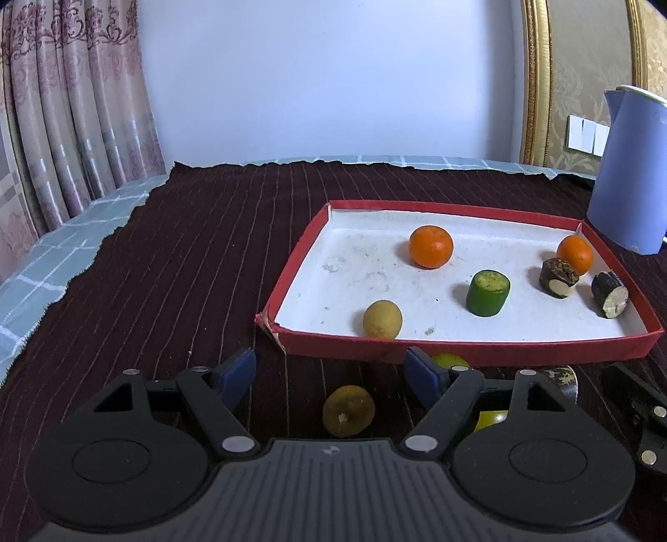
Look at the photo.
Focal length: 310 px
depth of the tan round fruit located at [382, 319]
Measured from the camera, the tan round fruit located at [382, 319] is 205 millimeters away.
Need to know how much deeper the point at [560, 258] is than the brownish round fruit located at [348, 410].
How much farther the point at [560, 258] is than the brownish round fruit located at [348, 410] from the camera: 83 millimeters.
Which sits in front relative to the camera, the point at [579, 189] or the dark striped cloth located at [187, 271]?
The point at [579, 189] and the dark striped cloth located at [187, 271] differ in depth, and the closer of them is the dark striped cloth located at [187, 271].
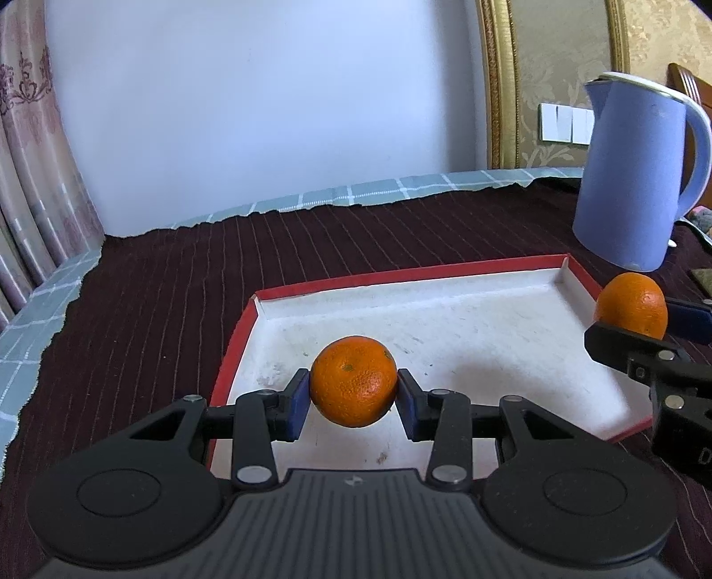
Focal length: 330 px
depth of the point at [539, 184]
Measured from the camera, the point at [539, 184] is 494 millimeters away.
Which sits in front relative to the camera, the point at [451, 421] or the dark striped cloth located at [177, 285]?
The point at [451, 421] and the dark striped cloth located at [177, 285] differ in depth, and the closer of them is the point at [451, 421].
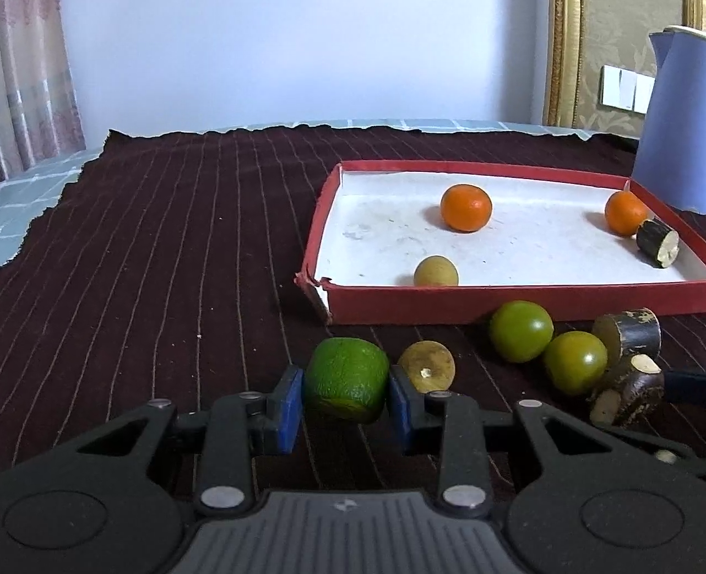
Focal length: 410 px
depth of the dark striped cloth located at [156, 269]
Measured from the camera, the dark striped cloth located at [156, 269] is 292 millimeters away.
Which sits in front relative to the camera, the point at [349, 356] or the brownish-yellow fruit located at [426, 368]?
The point at [349, 356] and the brownish-yellow fruit located at [426, 368] differ in depth, and the closer of them is the point at [349, 356].
